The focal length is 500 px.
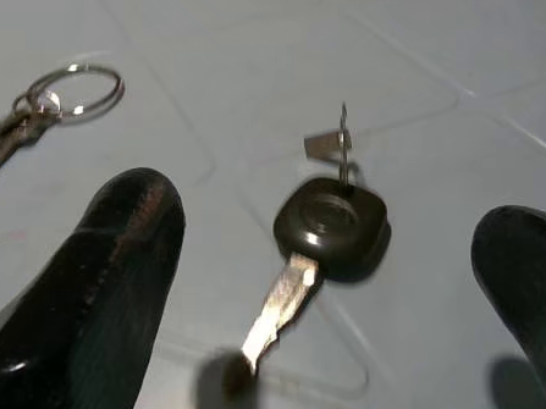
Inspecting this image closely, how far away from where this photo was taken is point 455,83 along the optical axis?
21.8 cm

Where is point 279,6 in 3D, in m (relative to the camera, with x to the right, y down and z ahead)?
(0.003, -0.111, 0.275)

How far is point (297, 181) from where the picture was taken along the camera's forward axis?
0.18 m

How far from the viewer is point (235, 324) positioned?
149mm

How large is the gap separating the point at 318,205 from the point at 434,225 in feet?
0.13

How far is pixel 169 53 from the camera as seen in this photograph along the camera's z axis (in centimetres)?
25.0

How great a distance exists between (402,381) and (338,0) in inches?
8.56

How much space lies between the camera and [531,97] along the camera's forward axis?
0.21m

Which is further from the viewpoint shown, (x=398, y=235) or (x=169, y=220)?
(x=398, y=235)

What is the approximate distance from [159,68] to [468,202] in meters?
0.15

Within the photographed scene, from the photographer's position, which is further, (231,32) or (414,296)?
(231,32)

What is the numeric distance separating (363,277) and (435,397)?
40 millimetres

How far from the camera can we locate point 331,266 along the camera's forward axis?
0.15 m

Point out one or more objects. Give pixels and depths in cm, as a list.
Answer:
- black-headed silver key (321, 241): 15.5 cm

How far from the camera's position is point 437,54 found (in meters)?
0.23

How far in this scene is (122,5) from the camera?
28.7 centimetres

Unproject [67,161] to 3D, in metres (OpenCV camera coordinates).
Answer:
(-0.081, -0.017, 0.201)

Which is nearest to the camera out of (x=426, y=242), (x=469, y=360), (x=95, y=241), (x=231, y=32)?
(x=95, y=241)
